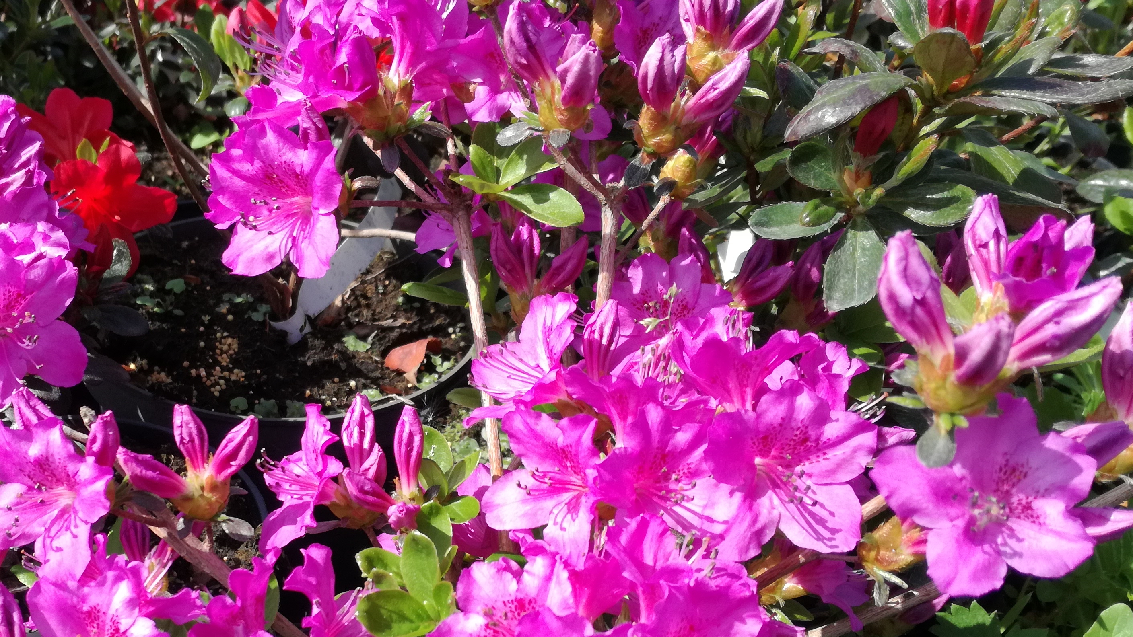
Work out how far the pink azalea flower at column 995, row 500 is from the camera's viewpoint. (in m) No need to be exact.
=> Maybe 0.35 metres.
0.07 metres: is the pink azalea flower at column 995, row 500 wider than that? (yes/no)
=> no
